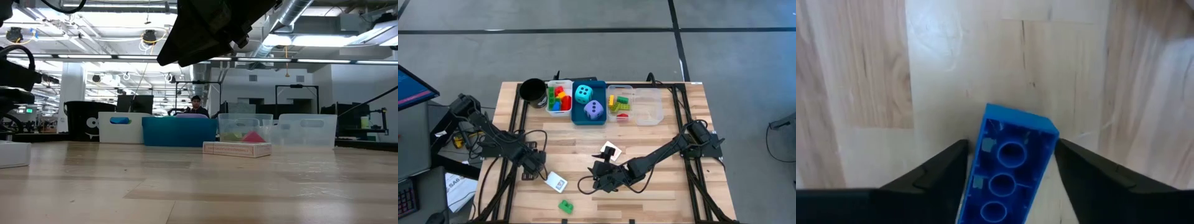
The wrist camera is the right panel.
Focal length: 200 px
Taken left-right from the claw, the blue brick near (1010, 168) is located 0.4cm left.
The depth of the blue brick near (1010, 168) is 8.7cm.
